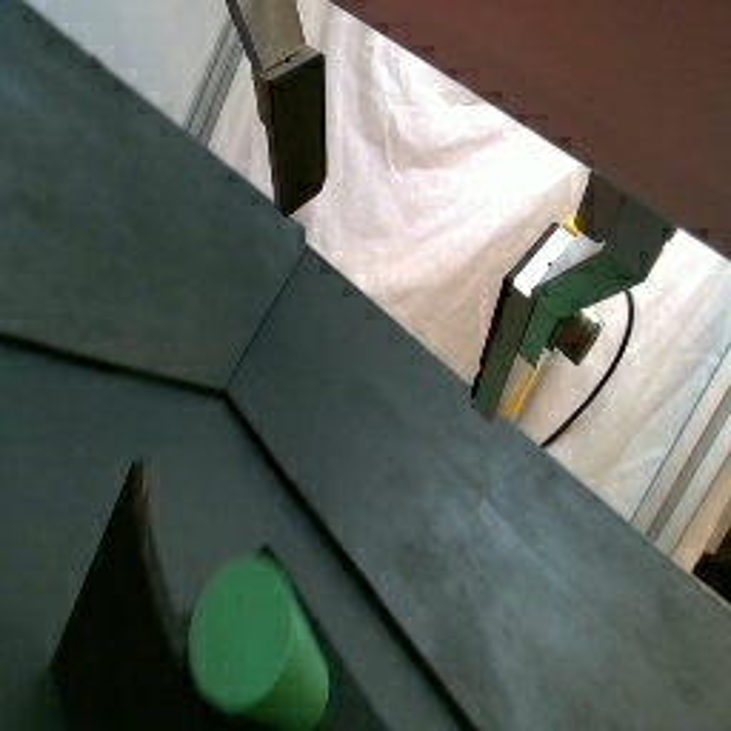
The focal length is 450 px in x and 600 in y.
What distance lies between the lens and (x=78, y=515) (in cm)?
24.2

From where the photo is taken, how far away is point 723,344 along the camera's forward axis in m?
0.453

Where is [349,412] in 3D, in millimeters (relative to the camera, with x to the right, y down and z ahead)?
(-7, 34, 456)

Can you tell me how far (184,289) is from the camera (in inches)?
17.36

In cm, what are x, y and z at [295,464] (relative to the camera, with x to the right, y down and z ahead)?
(-5.8, 6.7, 42.2)

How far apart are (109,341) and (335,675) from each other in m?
0.279

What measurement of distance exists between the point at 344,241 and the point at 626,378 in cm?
41.2

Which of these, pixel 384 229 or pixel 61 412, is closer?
pixel 61 412

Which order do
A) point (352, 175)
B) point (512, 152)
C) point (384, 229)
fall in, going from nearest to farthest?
point (512, 152), point (384, 229), point (352, 175)

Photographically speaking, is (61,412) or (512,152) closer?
(61,412)

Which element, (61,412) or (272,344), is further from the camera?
(272,344)

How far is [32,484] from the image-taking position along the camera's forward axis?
239 mm

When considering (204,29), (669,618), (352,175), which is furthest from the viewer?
(204,29)

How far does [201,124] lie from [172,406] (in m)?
0.679

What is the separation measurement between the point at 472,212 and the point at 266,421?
1.197 ft

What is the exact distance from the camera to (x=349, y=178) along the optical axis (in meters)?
0.719

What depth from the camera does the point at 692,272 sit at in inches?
18.88

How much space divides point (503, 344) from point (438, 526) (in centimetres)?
28.5

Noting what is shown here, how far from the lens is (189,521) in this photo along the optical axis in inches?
11.69

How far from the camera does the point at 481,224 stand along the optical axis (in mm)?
612

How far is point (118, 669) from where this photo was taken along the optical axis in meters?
0.157

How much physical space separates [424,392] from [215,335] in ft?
0.732

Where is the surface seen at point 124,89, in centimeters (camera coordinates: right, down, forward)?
(-21.6, -19.4, 41.1)
